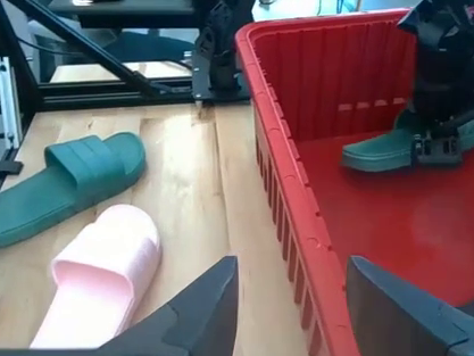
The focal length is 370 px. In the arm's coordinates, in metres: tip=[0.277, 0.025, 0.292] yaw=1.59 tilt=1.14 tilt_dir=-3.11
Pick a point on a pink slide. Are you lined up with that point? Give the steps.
Pink slide: pixel (104, 266)
Going straight down, the gripper lands: below the picture
Offset right in the picture: about -0.186 m
Offset up in the picture: about 0.168 m
Picture right, in the arm's axes = (cos(yaw), sin(yaw)) = (cos(1.59), sin(1.59)) = (-0.019, 1.000)
Picture up, in the arm's axes = (-sin(yaw), cos(yaw)) = (-1.000, -0.019)
Move = offset right * picture right + offset up * picture up = -0.186 * (-0.019, 1.000) + 0.168 * (-1.000, -0.019) = (-0.164, -0.189) m
New position = tip + move = (0.277, 0.025) + (-0.164, -0.189) = (0.113, -0.164) m
Length of the move = sqrt((-0.164)^2 + (-0.189)^2) = 0.250 m
Lined up (within 0.02 m)? 0.250 >= 0.02, so no
